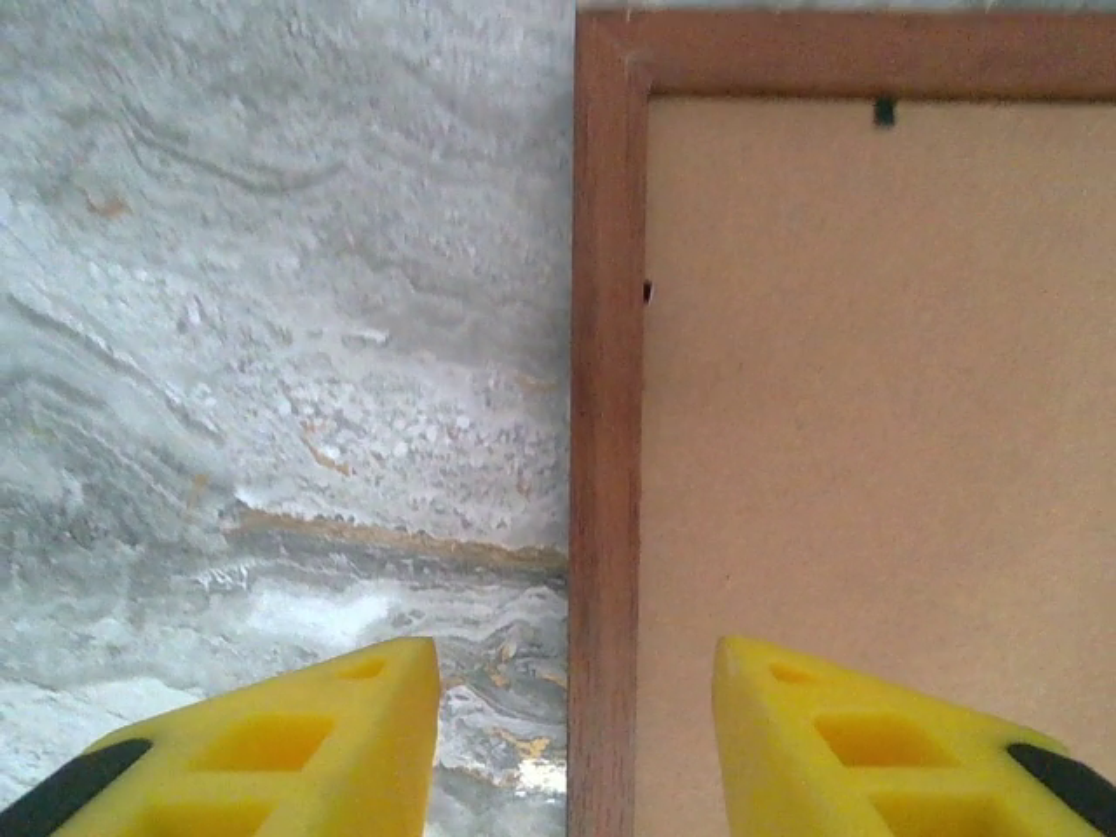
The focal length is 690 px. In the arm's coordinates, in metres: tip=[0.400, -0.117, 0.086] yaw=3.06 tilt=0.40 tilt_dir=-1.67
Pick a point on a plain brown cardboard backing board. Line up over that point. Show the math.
Plain brown cardboard backing board: pixel (881, 332)
Where the gripper would land: (573, 558)
Gap right in the picture ≈ 0.072 m
Gap up in the picture ≈ 0.053 m
Picture right, in the arm's axes = (cos(yaw), sin(yaw)) = (cos(3.06), sin(3.06)) = (-0.997, 0.082)
Picture up, in the arm's axes = (-sin(yaw), cos(yaw)) = (-0.082, -0.997)
Move = gap right × picture right + gap up × picture up = 0.072 × (-0.997, 0.082) + 0.053 × (-0.082, -0.997) = (-0.076, -0.047) m
Goal = tip + move = (0.400, -0.117) + (-0.076, -0.047) = (0.324, -0.164) m
Length of the move = √((-0.076)² + (-0.047)²) = 0.089 m
Already lined up (within 0.02 m)? 0.089 ≥ 0.02, so no
